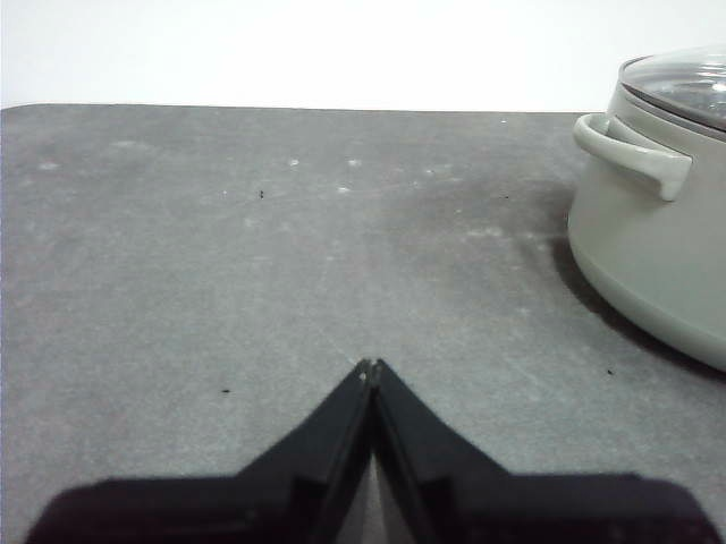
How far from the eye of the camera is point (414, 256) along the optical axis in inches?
15.81

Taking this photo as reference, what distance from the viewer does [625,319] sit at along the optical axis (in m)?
0.350

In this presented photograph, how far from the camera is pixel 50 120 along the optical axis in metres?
0.612

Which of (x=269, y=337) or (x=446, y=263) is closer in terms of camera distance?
(x=269, y=337)

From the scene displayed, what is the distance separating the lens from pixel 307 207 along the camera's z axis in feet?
1.509

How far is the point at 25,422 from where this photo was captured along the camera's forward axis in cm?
25.3

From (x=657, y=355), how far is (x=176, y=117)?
0.586 m

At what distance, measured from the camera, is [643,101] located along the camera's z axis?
296mm

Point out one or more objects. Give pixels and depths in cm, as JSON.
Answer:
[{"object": "pot", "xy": [658, 227], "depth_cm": 28.5}]

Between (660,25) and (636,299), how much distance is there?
1.893 feet

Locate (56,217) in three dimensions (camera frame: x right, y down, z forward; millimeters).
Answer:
(-257, -45, 421)

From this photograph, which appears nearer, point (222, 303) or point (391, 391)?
point (391, 391)

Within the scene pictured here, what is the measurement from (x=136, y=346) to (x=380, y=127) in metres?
0.447

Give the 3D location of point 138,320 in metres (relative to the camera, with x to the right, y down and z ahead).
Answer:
(-0.144, 0.029, 0.321)

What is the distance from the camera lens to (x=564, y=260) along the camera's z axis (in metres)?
0.408

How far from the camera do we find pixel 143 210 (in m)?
0.439

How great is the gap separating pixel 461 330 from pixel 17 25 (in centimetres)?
65.8

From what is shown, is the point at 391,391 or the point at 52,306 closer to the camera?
the point at 391,391
